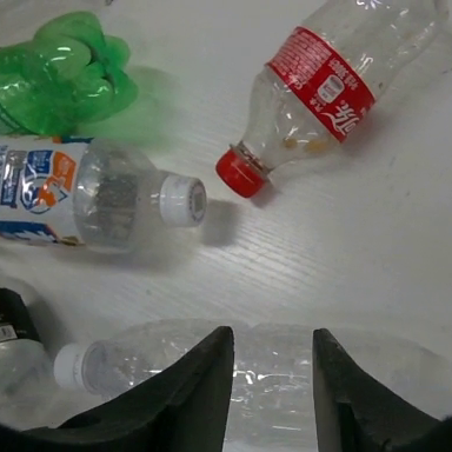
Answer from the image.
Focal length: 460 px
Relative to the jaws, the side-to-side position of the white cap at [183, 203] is 5cm left.
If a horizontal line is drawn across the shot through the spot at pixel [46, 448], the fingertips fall above it.
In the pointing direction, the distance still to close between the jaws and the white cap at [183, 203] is 12cm.
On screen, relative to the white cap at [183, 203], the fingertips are lower.
